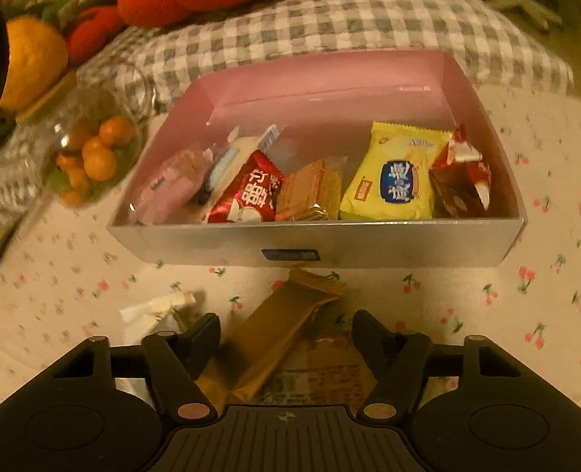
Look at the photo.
Q: What distance is there between the spot at [473, 329] and the grey checked pillow seen at [330, 17]? Report lengths in cm.
A: 31.9 centimetres
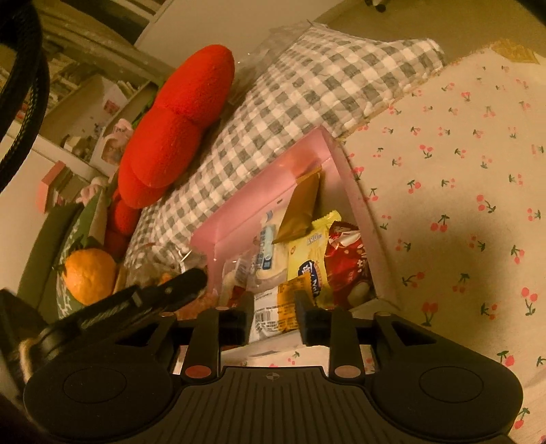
Q: What distance is there between the spot at [350, 271] and the cherry-print cloth seen at [461, 191]? Report lengths in cm.
A: 11.2 centimetres
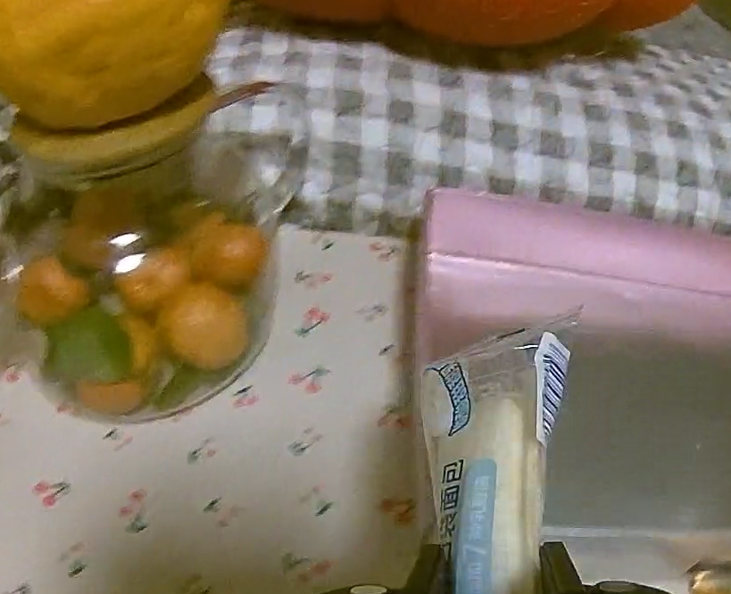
Q: What distance is there between the bread stick packet seen at [485, 513] and the spot at [37, 168]? Report lengths in cm.
A: 19.8 centimetres
